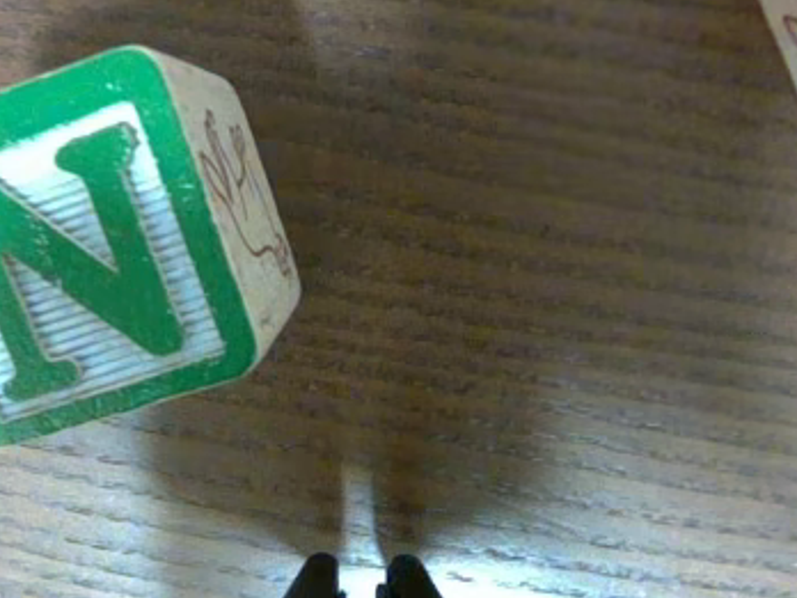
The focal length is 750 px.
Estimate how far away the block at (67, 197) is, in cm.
6.4
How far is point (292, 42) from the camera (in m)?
0.09
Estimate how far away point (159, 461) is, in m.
0.10
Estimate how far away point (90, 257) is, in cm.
6.5
